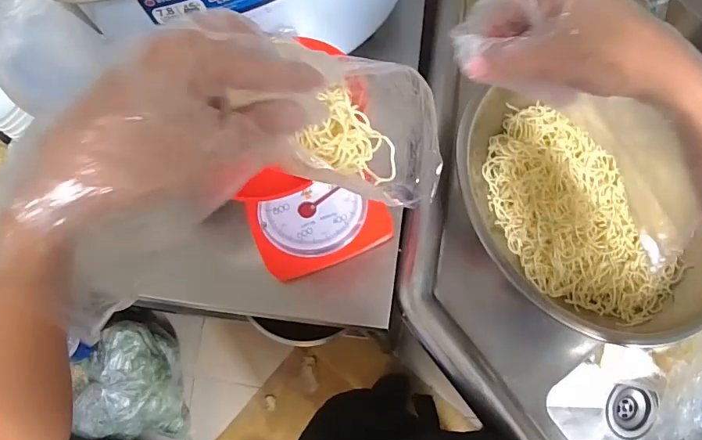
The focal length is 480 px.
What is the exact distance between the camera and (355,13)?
538 millimetres

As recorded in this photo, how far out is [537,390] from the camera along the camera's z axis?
1.600 feet

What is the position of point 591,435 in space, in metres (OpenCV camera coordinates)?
(0.468, 0.396, 0.769)

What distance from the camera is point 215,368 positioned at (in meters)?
1.365

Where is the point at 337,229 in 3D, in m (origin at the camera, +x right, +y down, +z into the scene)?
(-0.014, 0.010, 0.497)

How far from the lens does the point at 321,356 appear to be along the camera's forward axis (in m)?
1.336

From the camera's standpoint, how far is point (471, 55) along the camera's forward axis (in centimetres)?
24.9

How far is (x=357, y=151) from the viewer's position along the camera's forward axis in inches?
14.10

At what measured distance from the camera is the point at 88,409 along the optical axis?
1058 mm

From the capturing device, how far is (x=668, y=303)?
467mm

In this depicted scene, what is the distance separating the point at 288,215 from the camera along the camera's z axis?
48.2 cm
